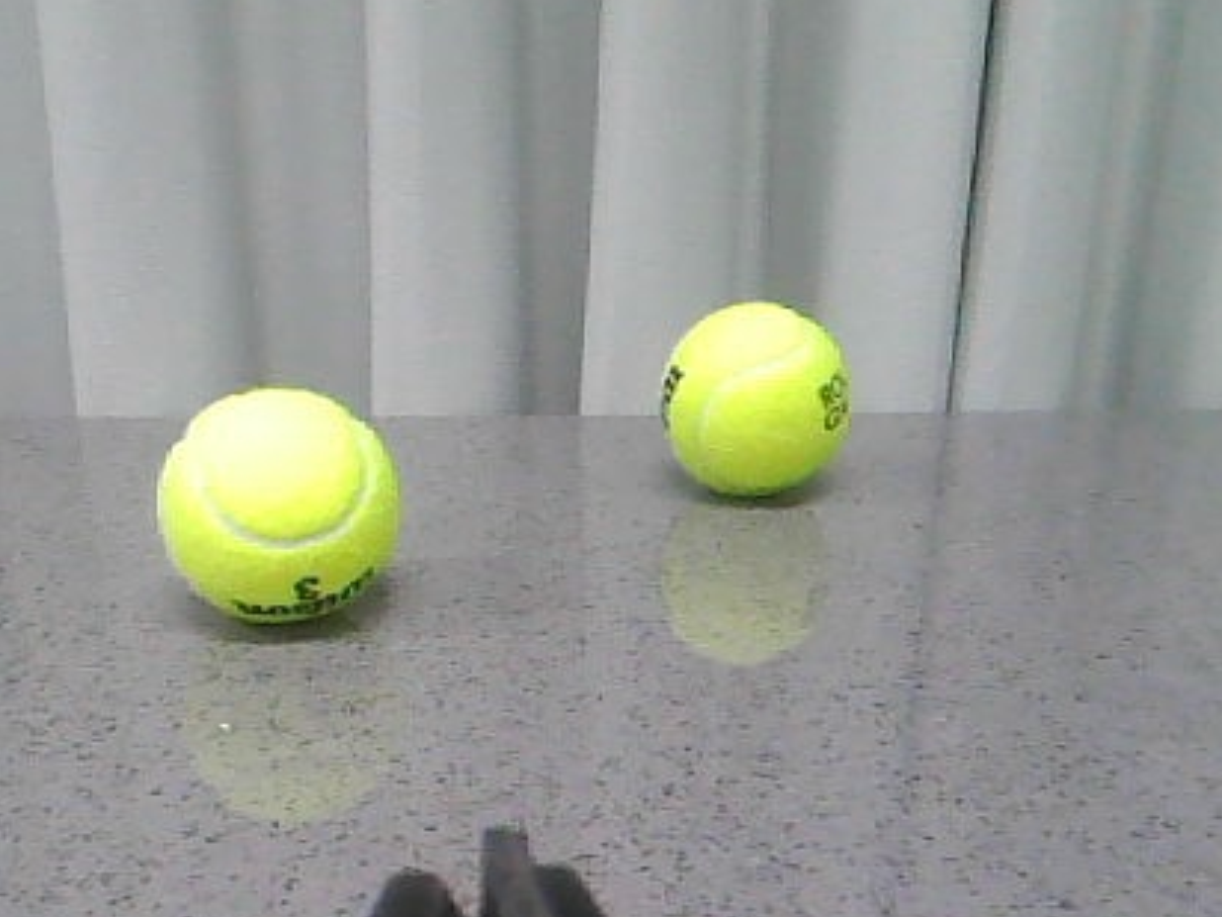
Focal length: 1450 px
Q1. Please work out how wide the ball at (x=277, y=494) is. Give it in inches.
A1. roughly 2.7 in

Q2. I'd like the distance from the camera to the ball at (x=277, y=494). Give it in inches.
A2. roughly 15.7 in

